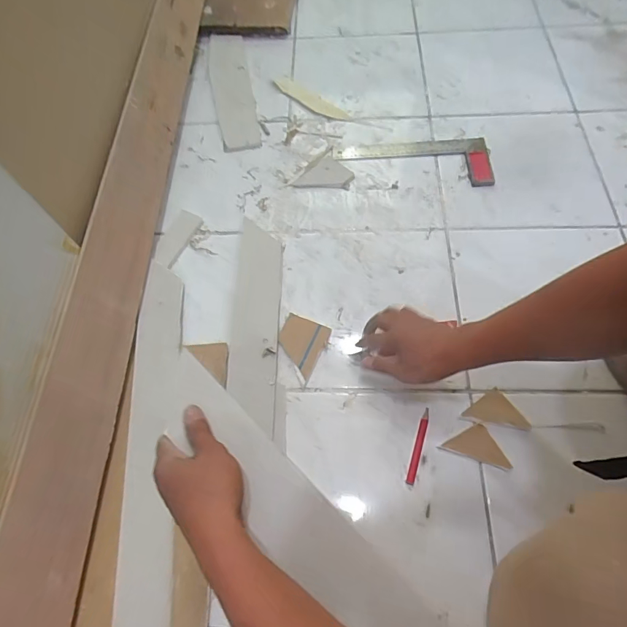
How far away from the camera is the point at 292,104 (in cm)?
92.4

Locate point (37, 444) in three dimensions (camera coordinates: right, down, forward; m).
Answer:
(-0.341, 0.162, 0.542)

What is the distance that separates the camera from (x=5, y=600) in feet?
1.56

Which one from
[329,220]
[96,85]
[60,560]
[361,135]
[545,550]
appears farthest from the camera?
[96,85]

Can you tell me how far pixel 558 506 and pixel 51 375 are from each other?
0.67m

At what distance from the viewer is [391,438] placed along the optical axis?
61.4 centimetres

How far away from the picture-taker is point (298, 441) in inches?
24.37

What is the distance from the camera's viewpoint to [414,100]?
0.91 metres

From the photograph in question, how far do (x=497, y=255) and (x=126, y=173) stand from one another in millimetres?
656

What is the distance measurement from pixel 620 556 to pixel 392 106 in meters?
0.88

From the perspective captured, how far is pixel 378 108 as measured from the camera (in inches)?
36.01

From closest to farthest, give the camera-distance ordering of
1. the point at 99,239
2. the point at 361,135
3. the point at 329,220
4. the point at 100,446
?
1. the point at 100,446
2. the point at 99,239
3. the point at 329,220
4. the point at 361,135

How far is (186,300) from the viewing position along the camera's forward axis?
0.72m

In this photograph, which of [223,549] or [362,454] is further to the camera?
[362,454]

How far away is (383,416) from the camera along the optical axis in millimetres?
629

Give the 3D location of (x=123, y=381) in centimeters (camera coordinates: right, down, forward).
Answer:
(-27.9, 10.0, 64.6)

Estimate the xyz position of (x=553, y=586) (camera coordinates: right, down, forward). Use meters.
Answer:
(0.129, 0.147, 0.236)

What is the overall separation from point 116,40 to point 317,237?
37.26 inches

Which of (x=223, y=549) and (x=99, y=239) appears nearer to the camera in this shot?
(x=223, y=549)

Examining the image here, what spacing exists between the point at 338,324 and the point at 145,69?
0.62 metres

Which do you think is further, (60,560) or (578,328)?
(60,560)

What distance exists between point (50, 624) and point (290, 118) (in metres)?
0.90

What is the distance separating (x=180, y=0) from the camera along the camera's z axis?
962 mm
